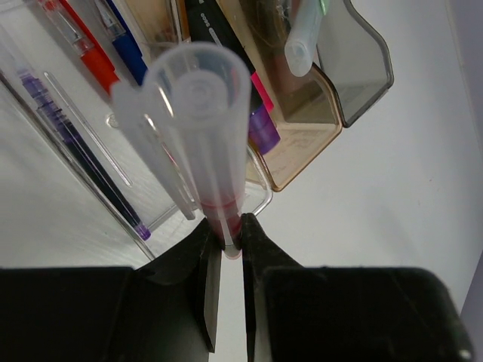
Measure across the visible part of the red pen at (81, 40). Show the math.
Actual span ≈ 1.2 cm
Edges: (72, 48), (90, 34)
Apparent span = √((90 - 72)² + (48 - 34)²) = 23 px
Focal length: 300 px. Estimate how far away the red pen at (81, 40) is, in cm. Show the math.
Distance from the camera = focal length × actual span / apparent span = 300 × 1.2 / 23 = 15.7 cm
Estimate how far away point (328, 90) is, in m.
0.207
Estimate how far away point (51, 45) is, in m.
0.154
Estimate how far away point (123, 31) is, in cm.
16.6
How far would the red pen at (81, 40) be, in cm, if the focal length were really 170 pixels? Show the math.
Distance from the camera = focal length × actual span / apparent span = 170 × 1.2 / 23 = 8.9 cm
